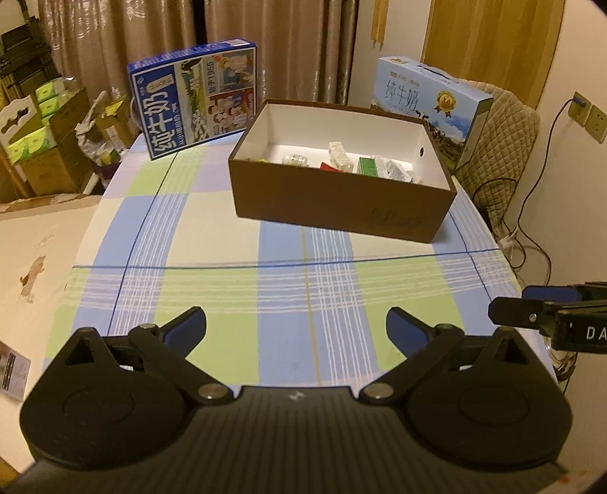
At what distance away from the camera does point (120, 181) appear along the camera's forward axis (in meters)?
0.536

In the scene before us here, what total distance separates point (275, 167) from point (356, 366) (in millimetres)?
285

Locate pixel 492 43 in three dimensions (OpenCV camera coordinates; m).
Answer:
(0.558, -0.564, 0.509)

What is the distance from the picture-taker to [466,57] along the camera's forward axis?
561 mm

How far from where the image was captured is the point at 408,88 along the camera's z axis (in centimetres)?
55.8

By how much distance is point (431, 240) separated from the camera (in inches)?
18.22

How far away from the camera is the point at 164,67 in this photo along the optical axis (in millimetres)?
444

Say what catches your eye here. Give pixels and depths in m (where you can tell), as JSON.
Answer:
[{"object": "green packet", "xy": [367, 165], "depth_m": 0.496}, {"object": "dark blue milk carton", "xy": [194, 99], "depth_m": 0.535}, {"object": "white bottle", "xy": [295, 160]}, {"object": "brown cardboard box", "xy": [342, 198], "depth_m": 0.411}, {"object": "quilted chair", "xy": [505, 144], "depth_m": 0.708}, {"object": "checked tablecloth", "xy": [304, 296], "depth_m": 0.389}]

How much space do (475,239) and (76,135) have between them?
137.8 centimetres

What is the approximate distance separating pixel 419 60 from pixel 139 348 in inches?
33.33

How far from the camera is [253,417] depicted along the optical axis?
0.168 ft

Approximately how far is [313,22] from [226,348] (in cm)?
146.5

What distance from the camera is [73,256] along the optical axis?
725 mm

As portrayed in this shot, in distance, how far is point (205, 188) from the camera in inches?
20.71

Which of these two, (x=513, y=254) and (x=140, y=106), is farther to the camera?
(x=513, y=254)

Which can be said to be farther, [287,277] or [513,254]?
[513,254]

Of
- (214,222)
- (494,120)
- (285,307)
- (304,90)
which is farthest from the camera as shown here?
(304,90)

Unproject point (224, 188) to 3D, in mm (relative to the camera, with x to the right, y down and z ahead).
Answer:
(-141, -103, 527)
